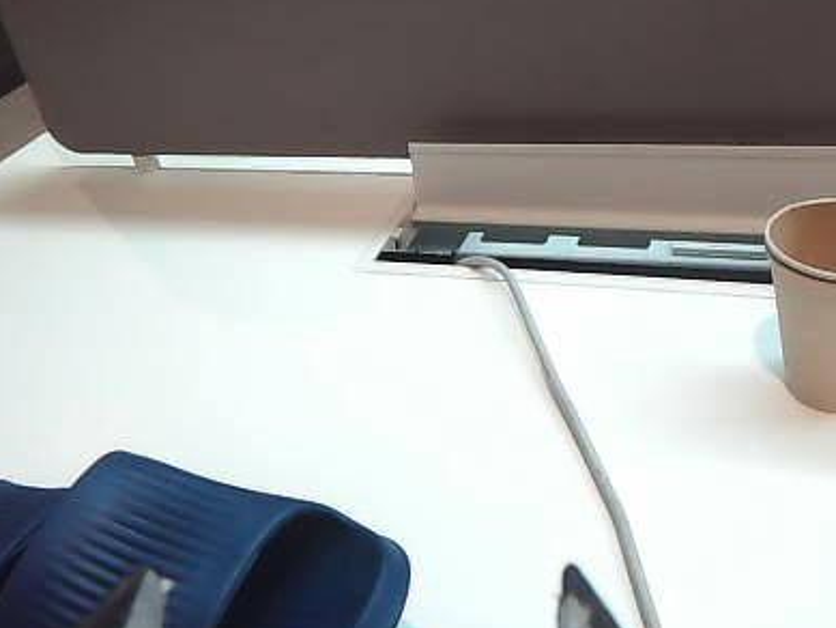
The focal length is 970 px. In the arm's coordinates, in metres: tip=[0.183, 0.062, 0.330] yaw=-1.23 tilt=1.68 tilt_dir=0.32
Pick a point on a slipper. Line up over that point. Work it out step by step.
Slipper: at (284, 603)
Where the gripper would land: below the picture
Offset right in the picture ≈ -0.100 m
Offset up in the picture ≈ 0.222 m
Picture right, in the arm's axes = (cos(yaw), sin(yaw)) = (cos(-1.23), sin(-1.23)) = (0.334, -0.942)
Picture up, in the arm's axes = (-sin(yaw), cos(yaw)) = (0.942, 0.334)
Move = offset right × picture right + offset up × picture up = -0.100 × (0.334, -0.942) + 0.222 × (0.942, 0.334) = (0.176, 0.168) m
Target = tip + move = (0.183, 0.062) + (0.176, 0.168) = (0.359, 0.230) m
Distance to move = √(0.176² + 0.168²) = 0.243 m
Lined up before moving (within 0.02 m)? 0.243 ≥ 0.02, so no
